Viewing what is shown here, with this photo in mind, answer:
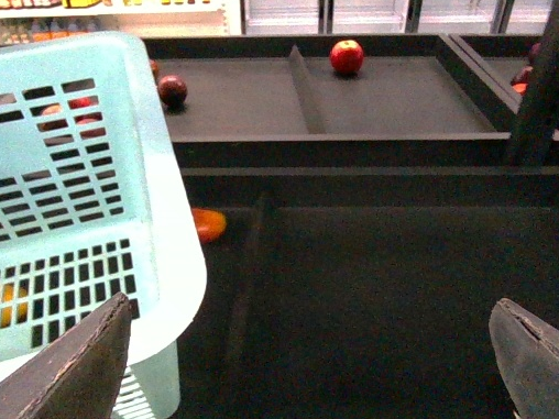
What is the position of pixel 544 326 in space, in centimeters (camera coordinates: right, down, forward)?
(5.3, 2.4, 8.8)

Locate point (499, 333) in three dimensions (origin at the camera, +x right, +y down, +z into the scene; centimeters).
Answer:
(4.9, 2.8, 9.7)

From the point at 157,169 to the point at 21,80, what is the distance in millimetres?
177

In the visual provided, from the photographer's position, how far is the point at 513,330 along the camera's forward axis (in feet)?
0.30

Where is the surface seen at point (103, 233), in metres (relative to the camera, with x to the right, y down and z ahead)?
(-0.178, 0.025, 0.441)

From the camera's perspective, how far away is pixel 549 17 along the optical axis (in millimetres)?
663

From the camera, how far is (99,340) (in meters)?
0.08

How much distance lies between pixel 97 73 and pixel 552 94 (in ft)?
2.27

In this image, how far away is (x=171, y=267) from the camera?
196 millimetres

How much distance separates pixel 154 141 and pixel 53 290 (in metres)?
0.22

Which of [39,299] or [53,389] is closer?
[53,389]

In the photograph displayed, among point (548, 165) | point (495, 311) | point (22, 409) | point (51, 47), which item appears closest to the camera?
point (22, 409)

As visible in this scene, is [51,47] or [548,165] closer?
[51,47]

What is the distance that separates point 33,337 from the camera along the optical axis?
372mm

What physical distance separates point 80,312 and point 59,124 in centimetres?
16.5

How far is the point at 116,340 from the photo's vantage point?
0.09 m

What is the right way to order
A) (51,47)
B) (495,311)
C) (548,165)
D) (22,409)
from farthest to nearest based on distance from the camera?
(548,165)
(51,47)
(495,311)
(22,409)

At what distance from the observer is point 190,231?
0.21 m

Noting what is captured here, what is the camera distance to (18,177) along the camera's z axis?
38.3cm

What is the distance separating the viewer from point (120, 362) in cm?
9.2

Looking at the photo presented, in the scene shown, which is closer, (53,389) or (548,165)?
(53,389)

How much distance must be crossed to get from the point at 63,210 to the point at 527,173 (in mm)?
730

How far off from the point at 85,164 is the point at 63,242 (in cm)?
9.2
